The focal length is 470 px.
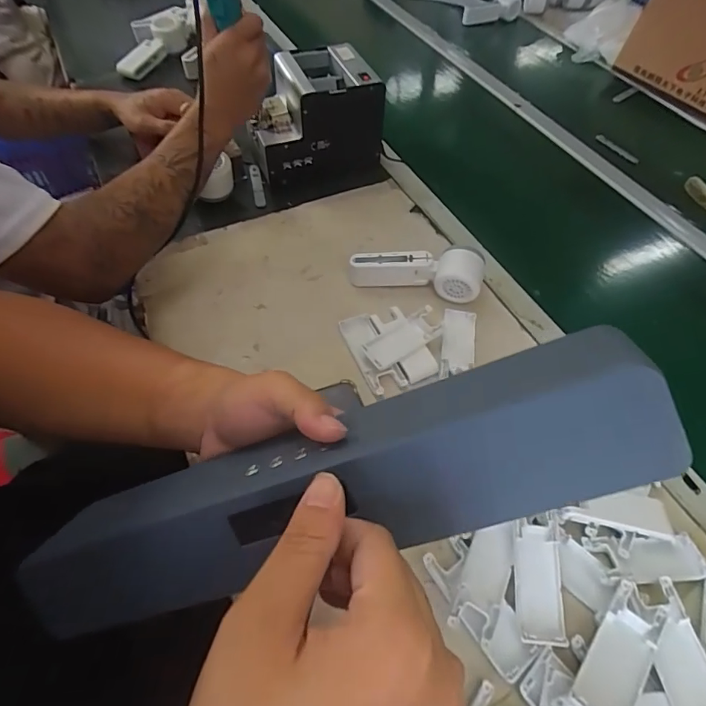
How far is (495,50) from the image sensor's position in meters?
1.229

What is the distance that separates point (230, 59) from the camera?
1.779 feet

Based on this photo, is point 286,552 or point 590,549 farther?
point 590,549

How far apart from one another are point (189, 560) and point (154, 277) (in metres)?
0.422

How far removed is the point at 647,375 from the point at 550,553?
28.3 cm

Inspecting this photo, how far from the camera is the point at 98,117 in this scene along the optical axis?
2.276 feet

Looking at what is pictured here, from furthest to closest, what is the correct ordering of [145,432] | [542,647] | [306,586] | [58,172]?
[58,172], [542,647], [145,432], [306,586]

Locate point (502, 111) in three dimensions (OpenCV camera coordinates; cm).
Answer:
(30.6, -49.2, 88.8)

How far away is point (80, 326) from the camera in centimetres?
36.2

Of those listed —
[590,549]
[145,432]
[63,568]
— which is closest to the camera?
[63,568]

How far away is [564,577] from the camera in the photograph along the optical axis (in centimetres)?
42.1

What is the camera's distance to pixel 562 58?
106.9 centimetres

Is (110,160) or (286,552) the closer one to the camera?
(286,552)

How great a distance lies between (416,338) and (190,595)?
342 mm

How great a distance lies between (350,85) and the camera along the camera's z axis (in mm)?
639

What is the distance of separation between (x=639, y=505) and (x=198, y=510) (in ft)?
1.301

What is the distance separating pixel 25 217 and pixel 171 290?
0.555 ft

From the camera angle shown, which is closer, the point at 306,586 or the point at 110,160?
the point at 306,586

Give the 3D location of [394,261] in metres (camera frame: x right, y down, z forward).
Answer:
(0.054, -0.117, 0.577)

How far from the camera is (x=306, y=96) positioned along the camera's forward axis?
23.06 inches

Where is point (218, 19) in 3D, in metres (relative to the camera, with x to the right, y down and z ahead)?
(-0.159, -0.396, 0.527)

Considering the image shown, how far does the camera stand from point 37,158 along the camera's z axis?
0.741 m

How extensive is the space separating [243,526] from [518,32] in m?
1.434
